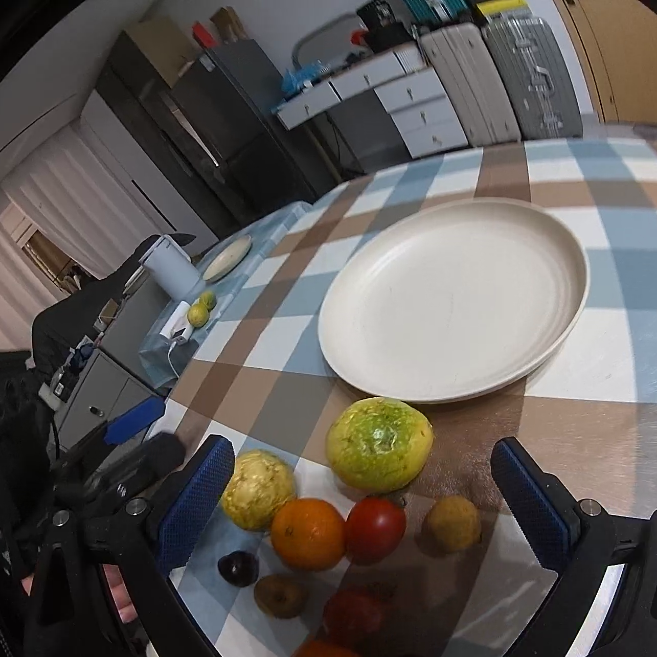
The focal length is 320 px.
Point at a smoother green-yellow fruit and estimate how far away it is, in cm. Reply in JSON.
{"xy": [377, 446], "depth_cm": 13.1}
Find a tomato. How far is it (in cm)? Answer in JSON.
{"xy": [377, 522], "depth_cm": 12.7}
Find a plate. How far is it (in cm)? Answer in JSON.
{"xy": [238, 250], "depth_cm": 87.8}
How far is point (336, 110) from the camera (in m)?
1.725
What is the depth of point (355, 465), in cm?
13.1
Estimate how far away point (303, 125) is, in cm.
164.5
